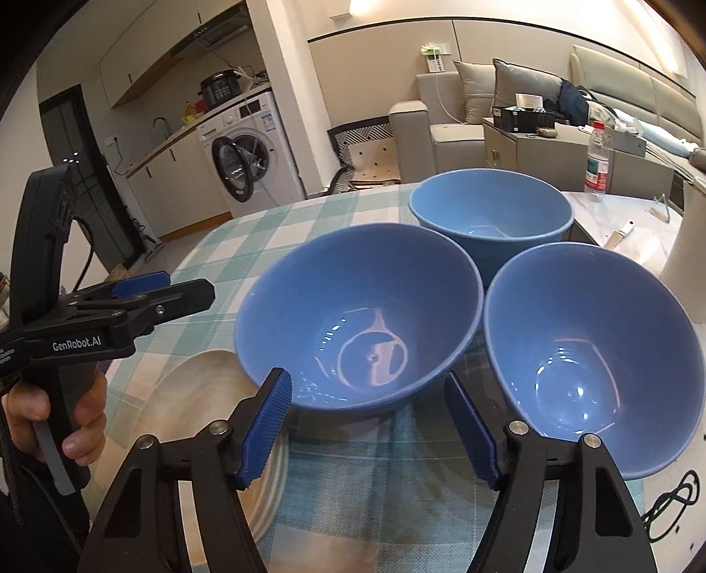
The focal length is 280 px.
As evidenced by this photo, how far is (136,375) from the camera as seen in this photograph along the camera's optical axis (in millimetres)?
295

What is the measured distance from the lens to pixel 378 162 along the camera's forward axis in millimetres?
1993

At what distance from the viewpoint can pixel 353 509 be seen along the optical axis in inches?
5.44

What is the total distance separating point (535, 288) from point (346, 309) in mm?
159

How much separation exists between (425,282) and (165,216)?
107.82 inches

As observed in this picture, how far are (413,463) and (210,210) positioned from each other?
235.6cm

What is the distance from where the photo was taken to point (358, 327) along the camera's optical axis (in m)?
0.236

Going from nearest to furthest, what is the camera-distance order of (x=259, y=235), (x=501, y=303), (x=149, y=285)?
(x=501, y=303), (x=149, y=285), (x=259, y=235)

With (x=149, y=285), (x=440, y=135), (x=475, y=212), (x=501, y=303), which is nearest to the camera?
(x=501, y=303)

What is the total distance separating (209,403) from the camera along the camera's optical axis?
0.214 m

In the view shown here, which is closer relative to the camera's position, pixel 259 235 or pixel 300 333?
pixel 300 333

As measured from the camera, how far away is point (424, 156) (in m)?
1.213

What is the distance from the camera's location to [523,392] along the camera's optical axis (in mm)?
148

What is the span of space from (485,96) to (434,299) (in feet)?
5.628

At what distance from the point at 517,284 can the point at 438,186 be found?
0.573ft

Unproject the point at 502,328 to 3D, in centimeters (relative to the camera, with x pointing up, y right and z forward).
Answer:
(-2.4, 8.8, 14.4)

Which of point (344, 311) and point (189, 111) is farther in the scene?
point (189, 111)

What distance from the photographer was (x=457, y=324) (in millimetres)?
160

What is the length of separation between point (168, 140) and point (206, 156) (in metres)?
0.522

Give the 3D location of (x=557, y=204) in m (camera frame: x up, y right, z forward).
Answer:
(0.087, 0.203, 0.209)

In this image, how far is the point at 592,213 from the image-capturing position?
45.2 cm

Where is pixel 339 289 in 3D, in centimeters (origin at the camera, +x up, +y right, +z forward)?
(-0.2, -1.2, 24.5)

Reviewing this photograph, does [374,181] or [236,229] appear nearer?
[236,229]
